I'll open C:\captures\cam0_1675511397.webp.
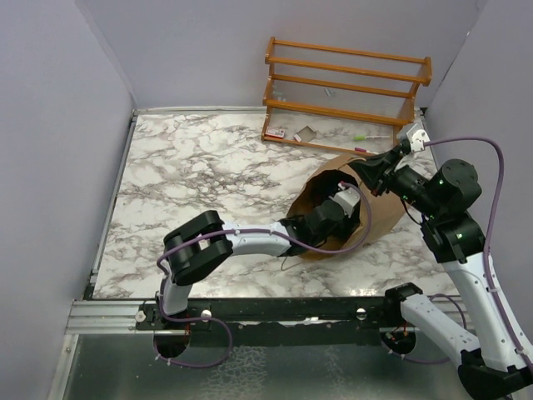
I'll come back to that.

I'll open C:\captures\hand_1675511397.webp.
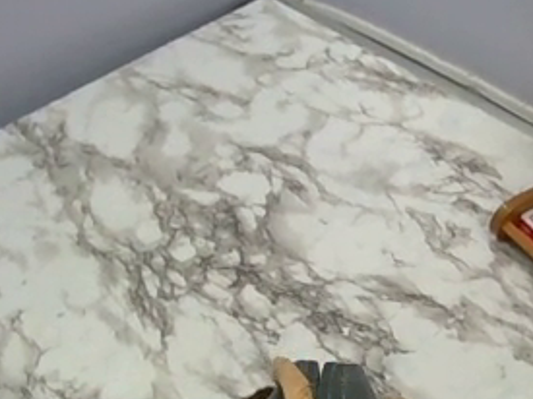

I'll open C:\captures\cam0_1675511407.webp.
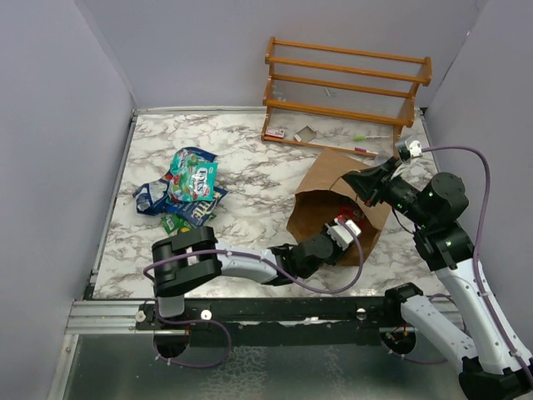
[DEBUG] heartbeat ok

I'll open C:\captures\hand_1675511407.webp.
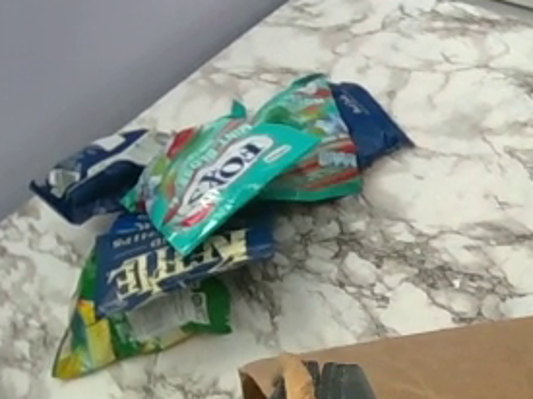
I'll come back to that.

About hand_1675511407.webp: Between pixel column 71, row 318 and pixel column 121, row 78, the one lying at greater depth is pixel column 121, row 78.
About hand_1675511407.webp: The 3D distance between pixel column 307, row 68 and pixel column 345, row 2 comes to one hundred twenty-three millimetres.
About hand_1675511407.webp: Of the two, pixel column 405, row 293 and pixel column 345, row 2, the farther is pixel column 345, row 2.
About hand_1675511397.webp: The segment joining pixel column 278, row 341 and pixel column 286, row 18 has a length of four hundred ninety-one millimetres.
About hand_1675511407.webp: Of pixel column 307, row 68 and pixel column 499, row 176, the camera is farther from pixel column 307, row 68.
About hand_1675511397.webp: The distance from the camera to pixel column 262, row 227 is seven hundred five millimetres.
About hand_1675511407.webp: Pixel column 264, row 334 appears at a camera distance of five hundred ninety-nine millimetres.
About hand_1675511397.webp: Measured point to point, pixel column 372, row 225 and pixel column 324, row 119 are one hundred sixty-six millimetres apart.
